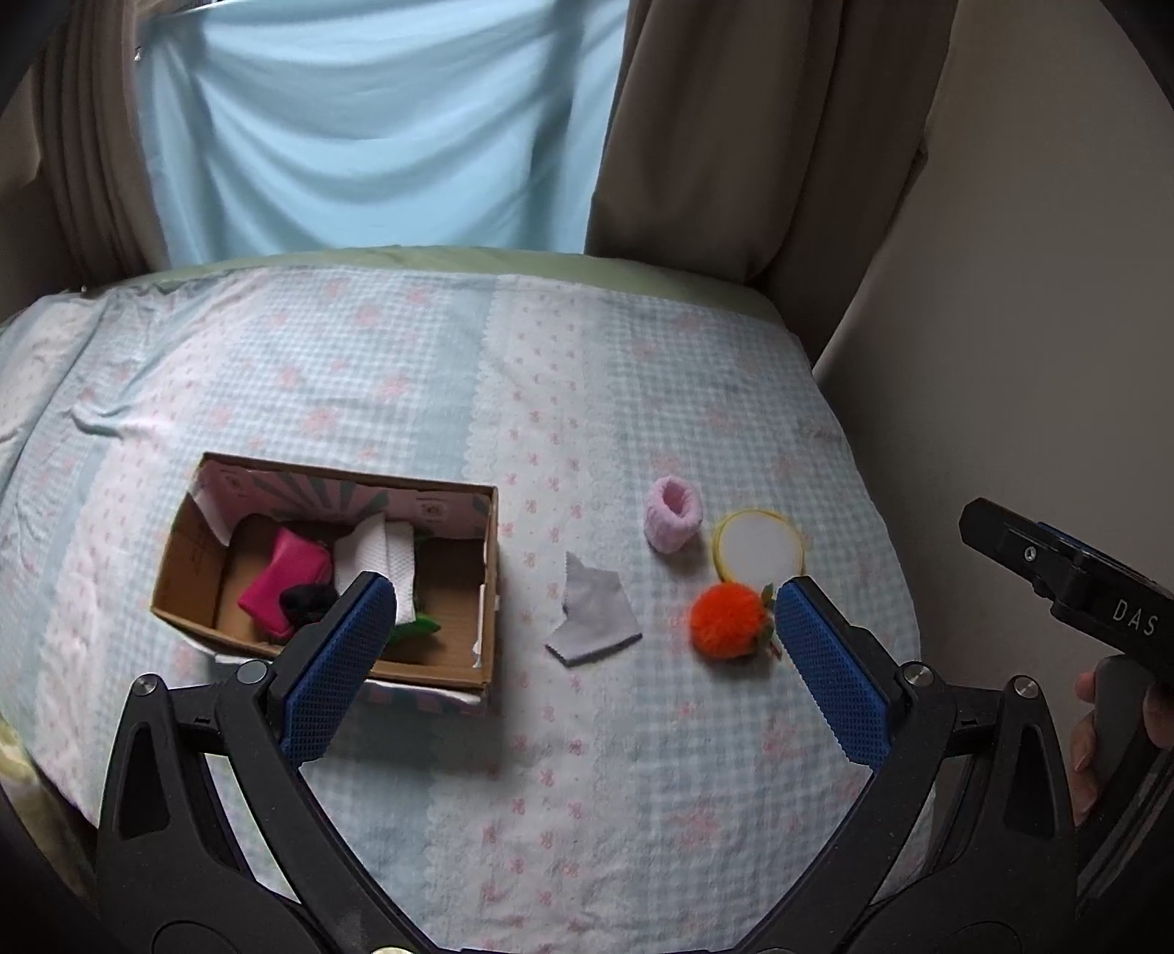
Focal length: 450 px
Q1. Hey, which is nearer the camera, the bed seen at (x=587, y=771) or the orange fluffy pom-pom seen at (x=730, y=621)?
a: the orange fluffy pom-pom b: the bed
A1. b

Q2. Hey, which is nearer the camera, the pink fuzzy cuff seen at (x=671, y=522) or the magenta pouch seen at (x=286, y=577)?
a: the pink fuzzy cuff b: the magenta pouch
A2. b

Q3. Hey, which is nearer the camera, the blue cloth seen at (x=381, y=125) or the cardboard box seen at (x=455, y=588)?
a: the cardboard box b: the blue cloth
A3. a

Q4. Looking at the picture, what's the actual width of the pink fuzzy cuff seen at (x=671, y=522)?
a: 5.9 centimeters b: 40.9 centimeters c: 11.2 centimeters d: 21.4 centimeters
A4. a

Q5. What's the camera depth reading for the white cloth seen at (x=381, y=551)?
a: 36.2 centimeters b: 58.2 centimeters c: 22.5 centimeters
A5. a

